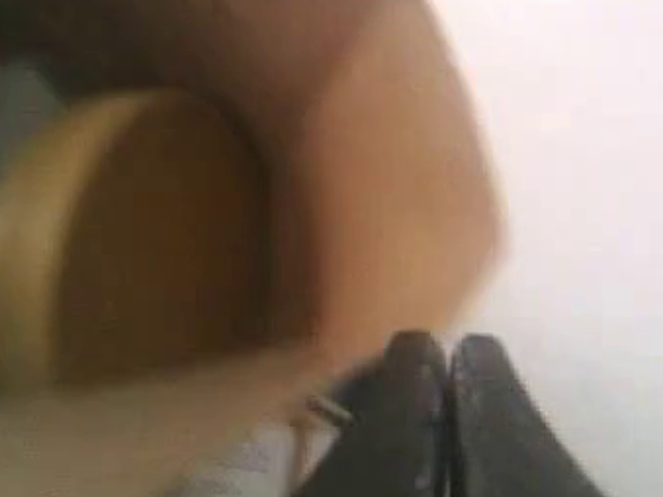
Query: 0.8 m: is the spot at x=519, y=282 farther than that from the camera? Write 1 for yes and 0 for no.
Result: 0
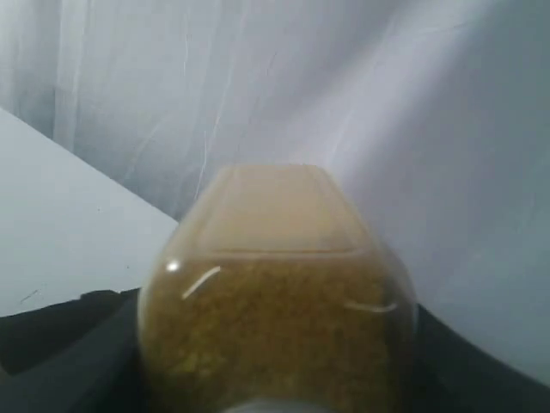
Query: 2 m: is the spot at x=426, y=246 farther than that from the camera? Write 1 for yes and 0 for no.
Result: 0
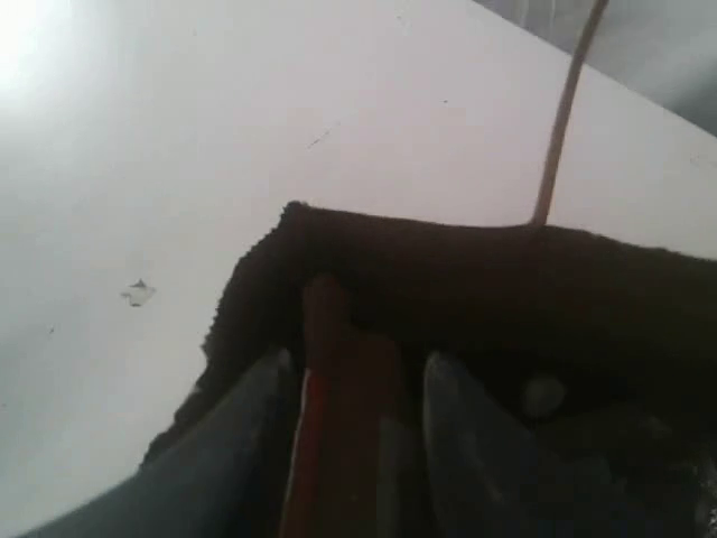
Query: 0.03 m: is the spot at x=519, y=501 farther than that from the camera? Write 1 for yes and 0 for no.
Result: 1
